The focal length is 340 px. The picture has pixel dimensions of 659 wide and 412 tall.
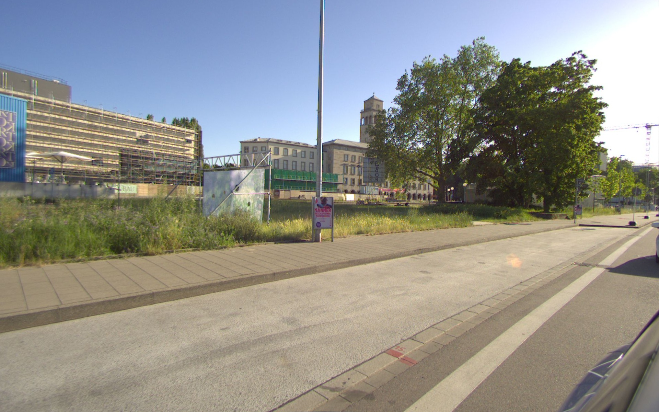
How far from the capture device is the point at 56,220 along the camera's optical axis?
255 inches

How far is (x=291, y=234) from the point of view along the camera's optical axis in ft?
32.3

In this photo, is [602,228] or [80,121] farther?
[80,121]

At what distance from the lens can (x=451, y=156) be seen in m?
41.1

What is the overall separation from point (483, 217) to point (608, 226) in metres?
8.79

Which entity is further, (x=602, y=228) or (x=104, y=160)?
(x=104, y=160)

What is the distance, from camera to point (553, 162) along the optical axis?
28564 millimetres

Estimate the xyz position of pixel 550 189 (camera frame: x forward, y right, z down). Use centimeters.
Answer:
(2983, 1975, -109)

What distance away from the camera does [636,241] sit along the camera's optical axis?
14.4 metres

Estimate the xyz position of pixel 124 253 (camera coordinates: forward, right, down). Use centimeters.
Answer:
(649, -381, 94)

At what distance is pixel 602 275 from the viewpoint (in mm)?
7422

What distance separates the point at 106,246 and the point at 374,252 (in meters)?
5.70

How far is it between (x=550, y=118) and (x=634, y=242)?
15.9m

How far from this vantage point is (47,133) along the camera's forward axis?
6956cm

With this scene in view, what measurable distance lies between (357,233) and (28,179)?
131 feet

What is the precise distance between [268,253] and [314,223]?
253cm

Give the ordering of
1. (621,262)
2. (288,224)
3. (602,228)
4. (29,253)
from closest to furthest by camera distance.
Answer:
(29,253) → (621,262) → (288,224) → (602,228)

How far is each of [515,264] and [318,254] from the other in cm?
493

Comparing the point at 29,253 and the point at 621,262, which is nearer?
the point at 29,253

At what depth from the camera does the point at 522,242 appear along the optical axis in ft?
41.4

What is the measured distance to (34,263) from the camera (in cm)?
554

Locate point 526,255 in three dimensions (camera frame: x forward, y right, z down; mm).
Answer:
(9783, 5779, 1484)

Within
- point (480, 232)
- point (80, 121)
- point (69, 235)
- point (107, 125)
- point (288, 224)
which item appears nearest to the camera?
point (69, 235)
